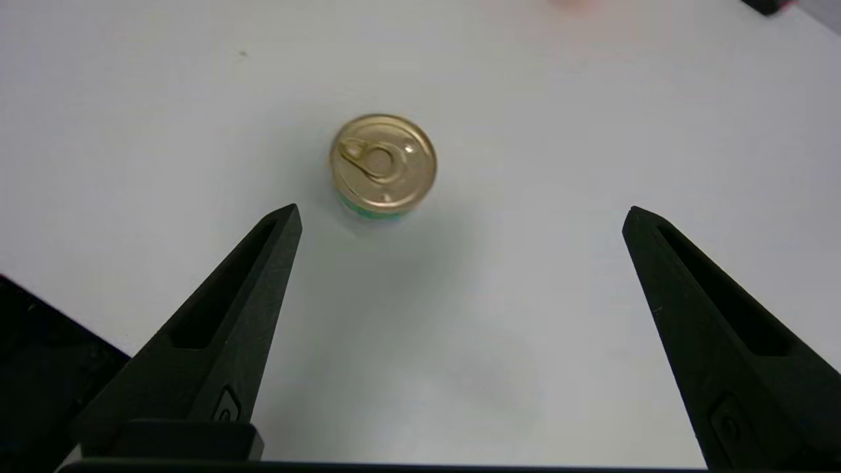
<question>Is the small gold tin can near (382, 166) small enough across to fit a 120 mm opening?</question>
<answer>yep</answer>
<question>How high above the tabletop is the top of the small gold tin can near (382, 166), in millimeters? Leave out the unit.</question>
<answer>37</answer>
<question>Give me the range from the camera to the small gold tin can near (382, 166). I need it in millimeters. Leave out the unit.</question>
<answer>263</answer>
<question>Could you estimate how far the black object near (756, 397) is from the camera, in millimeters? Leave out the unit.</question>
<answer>68</answer>
